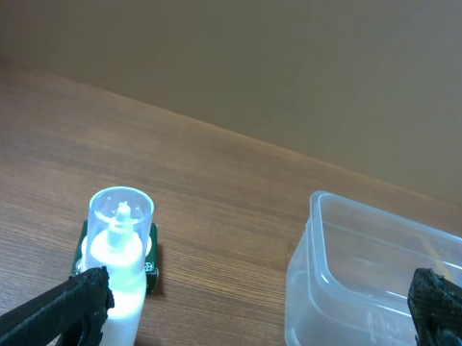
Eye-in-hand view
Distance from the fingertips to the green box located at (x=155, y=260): 20.0 cm.
